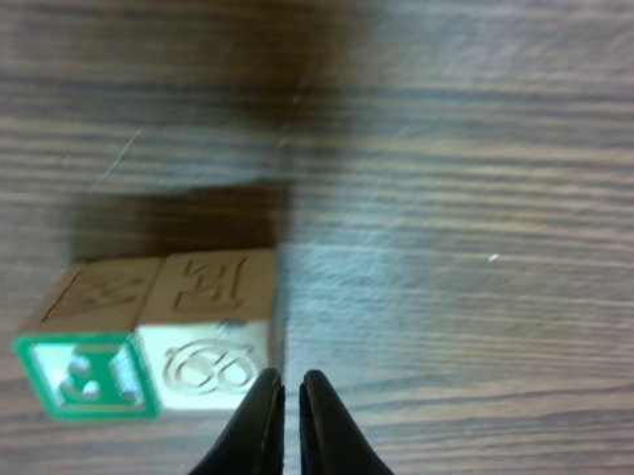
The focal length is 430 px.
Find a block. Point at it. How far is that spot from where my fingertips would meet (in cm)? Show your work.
Where the fingertips would meet: at (288, 392), depth ~ 9.5 cm
Block: at (77, 348), depth ~ 9.7 cm
Ahead = object depth - fingertip depth = 9.7 - 9.5 = 0.2 cm
Right of the fingertips ~ -4.8 cm
Down from the fingertips ~ -0.9 cm
Distance = sqrt(ahead**2 + right**2 + down**2) = sqrt(0.2**2 + (-4.8)**2 + (-0.9)**2) = 4.9 cm
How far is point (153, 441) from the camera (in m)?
0.164
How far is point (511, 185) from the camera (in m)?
0.107
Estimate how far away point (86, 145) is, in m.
0.104
